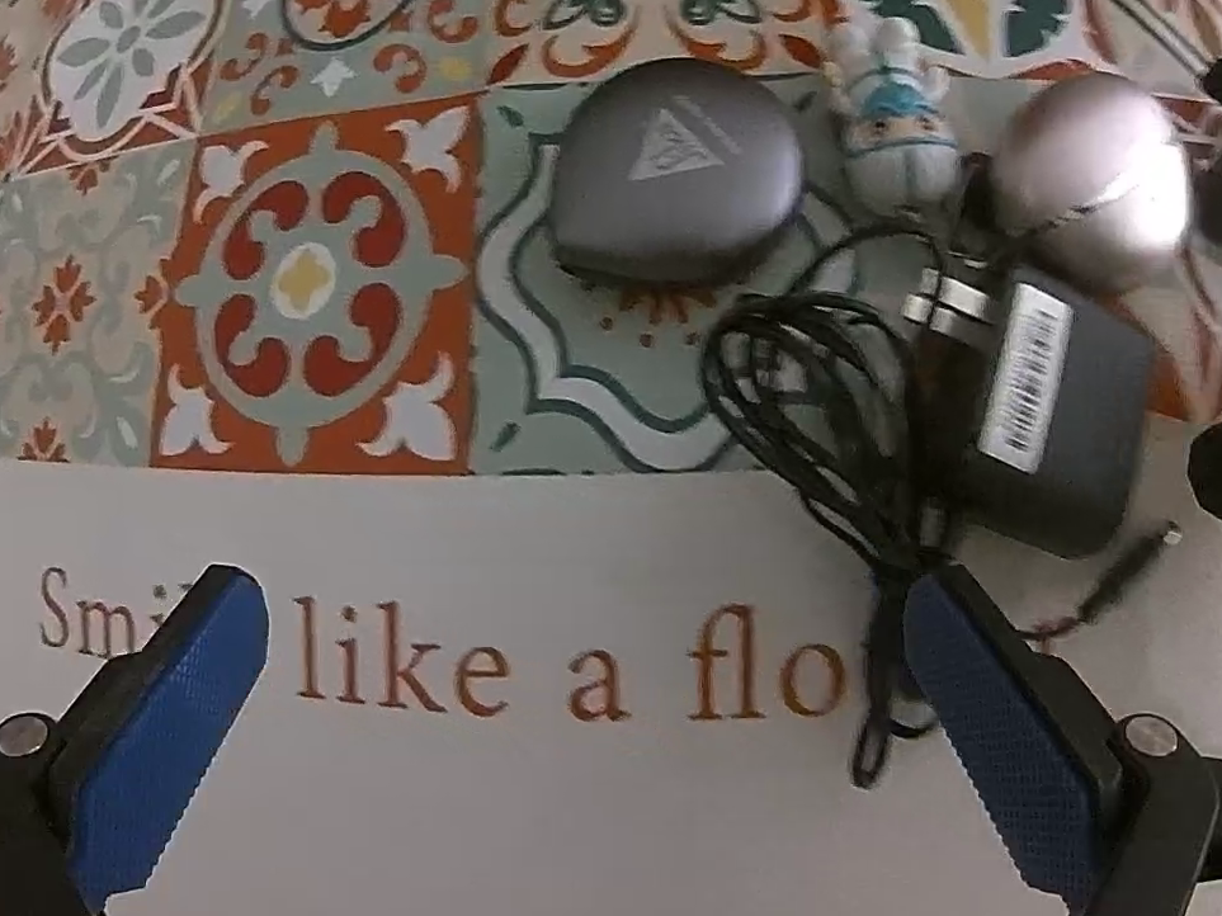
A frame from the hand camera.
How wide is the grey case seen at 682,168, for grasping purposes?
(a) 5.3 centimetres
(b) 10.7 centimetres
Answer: a
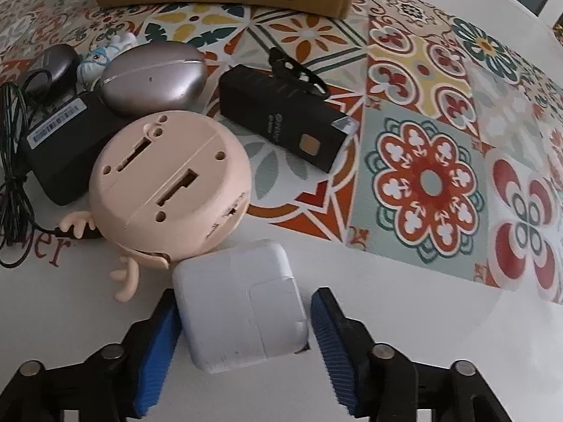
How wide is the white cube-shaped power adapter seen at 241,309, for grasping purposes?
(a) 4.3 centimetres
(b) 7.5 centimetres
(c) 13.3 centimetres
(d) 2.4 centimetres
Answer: a
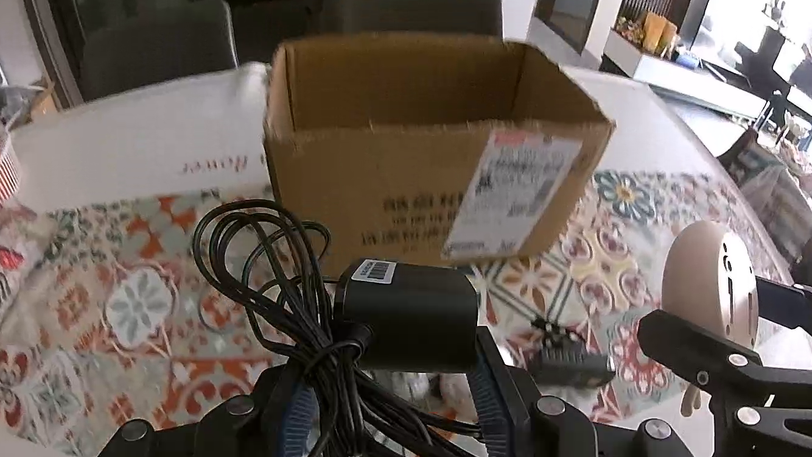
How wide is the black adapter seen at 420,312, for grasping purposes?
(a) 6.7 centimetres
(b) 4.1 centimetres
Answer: b
